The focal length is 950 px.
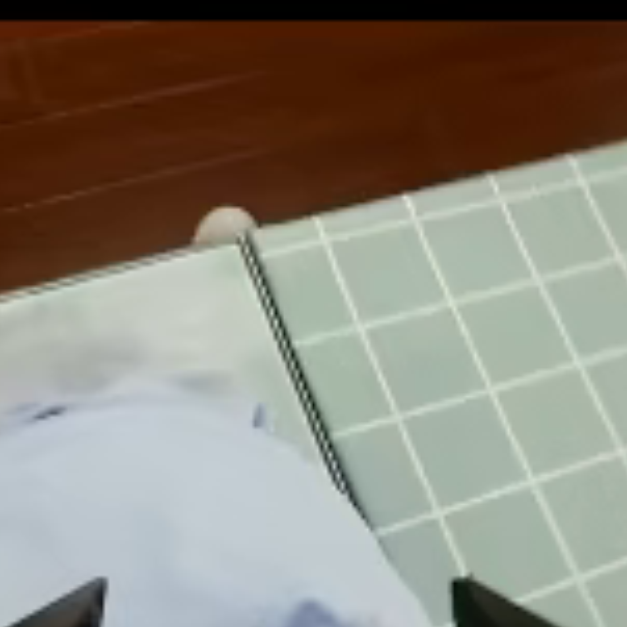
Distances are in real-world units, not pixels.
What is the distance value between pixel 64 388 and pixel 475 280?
0.214 m

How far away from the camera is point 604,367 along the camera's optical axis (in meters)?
0.488

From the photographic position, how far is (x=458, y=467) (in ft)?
1.470

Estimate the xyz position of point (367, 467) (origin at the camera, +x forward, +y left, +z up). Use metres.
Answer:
(0.439, -0.025, -0.071)

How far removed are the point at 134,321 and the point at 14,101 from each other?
94.9 centimetres

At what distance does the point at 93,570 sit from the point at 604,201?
1.119ft

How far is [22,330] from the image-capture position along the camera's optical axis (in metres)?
0.437

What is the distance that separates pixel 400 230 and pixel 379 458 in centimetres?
12.6

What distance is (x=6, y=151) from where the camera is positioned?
4.135ft

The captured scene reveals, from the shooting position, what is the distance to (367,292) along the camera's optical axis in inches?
18.97

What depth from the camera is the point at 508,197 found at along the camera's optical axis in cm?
52.5

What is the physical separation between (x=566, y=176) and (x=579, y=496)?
0.600 feet

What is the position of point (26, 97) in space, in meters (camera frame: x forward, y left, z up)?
(1.305, 0.385, 0.289)

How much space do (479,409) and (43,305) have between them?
0.703 ft

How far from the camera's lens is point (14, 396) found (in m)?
0.421

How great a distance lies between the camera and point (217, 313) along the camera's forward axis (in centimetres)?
46.0

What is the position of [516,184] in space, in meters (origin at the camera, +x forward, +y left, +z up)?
(0.530, -0.109, 0.068)

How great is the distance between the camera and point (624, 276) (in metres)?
0.516
